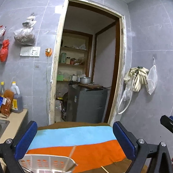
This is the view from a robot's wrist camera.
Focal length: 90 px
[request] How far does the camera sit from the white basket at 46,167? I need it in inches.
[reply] 7.8 in
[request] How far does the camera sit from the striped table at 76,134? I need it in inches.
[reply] 18.2 in
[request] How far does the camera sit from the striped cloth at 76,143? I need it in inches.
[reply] 15.7 in
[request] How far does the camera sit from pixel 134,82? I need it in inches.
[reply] 32.7 in
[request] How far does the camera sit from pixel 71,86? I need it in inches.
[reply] 59.1 in
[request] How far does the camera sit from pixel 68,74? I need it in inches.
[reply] 83.0 in
